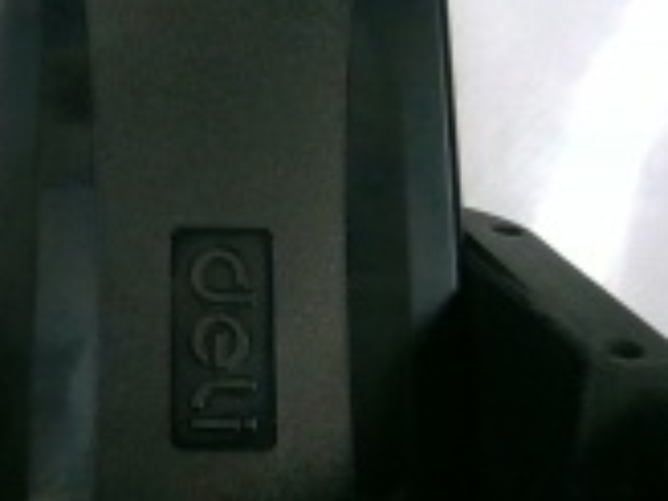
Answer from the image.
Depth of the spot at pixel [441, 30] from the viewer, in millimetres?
Roughly 90 mm from the viewpoint.

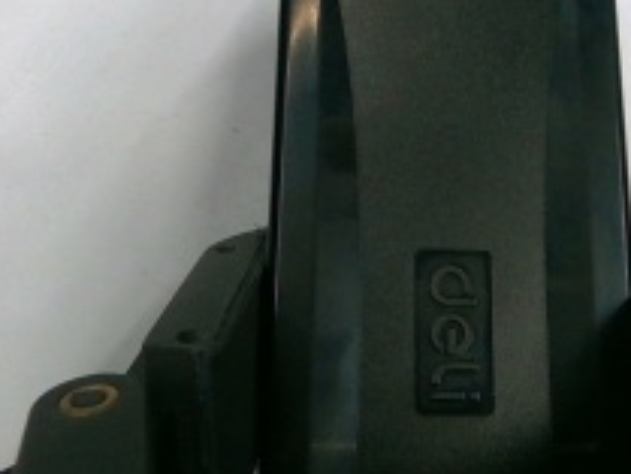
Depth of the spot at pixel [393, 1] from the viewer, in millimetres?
Roughly 85 mm from the viewpoint.

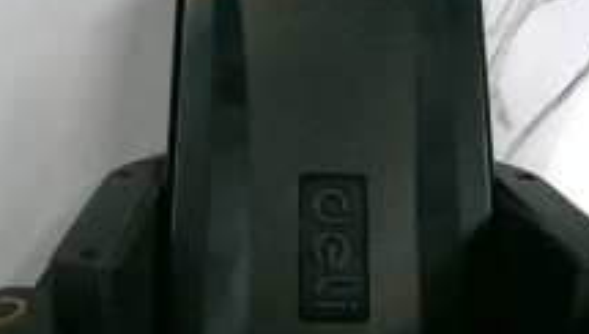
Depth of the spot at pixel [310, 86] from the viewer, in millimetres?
Roughly 83 mm from the viewpoint.

